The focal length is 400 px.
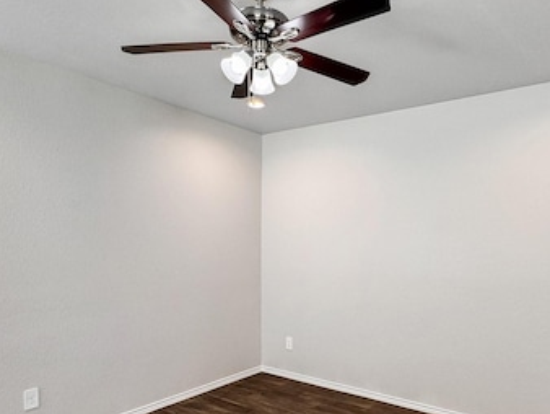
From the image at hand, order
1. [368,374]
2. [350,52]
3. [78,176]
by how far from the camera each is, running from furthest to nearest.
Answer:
1. [368,374]
2. [78,176]
3. [350,52]

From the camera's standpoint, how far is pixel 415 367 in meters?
3.19

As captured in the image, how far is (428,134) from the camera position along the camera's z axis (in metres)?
3.34

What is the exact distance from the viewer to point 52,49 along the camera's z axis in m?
2.62

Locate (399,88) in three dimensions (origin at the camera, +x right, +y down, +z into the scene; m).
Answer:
(0.91, -0.82, 3.02)

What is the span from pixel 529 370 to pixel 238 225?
275 centimetres

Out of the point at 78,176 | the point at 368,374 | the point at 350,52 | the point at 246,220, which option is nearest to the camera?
the point at 350,52

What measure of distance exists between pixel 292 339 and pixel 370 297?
0.99m

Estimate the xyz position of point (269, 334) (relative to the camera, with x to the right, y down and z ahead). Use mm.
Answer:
(-48, 1383, 4163)

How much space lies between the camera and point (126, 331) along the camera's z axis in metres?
3.06

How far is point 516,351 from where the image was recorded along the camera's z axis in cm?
276

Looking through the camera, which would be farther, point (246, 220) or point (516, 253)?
point (246, 220)

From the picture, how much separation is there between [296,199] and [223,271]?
39.9 inches

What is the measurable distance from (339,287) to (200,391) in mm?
1584

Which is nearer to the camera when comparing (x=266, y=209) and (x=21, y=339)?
(x=21, y=339)

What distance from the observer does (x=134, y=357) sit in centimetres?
309

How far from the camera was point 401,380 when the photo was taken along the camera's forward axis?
3251 mm

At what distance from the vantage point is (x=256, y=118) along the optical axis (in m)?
3.81

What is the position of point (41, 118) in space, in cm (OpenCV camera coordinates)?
(-149, -54, 278)

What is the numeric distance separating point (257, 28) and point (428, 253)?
7.50 ft

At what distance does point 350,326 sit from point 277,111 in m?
2.02

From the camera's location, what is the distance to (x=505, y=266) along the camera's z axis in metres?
2.88

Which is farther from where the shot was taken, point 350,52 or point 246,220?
point 246,220
